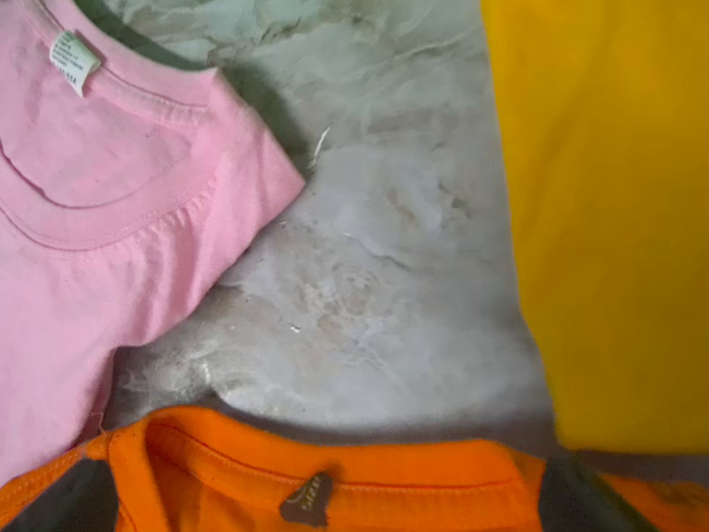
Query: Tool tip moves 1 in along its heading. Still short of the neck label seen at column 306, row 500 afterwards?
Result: yes
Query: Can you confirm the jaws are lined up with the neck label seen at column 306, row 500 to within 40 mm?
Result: no
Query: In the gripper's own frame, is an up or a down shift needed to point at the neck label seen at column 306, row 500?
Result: down
